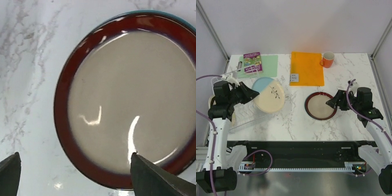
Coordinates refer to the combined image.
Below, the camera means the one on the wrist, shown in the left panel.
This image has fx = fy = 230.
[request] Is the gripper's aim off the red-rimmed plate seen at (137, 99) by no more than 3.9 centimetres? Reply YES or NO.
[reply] NO.
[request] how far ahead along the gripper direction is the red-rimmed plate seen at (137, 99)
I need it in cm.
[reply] 11.3
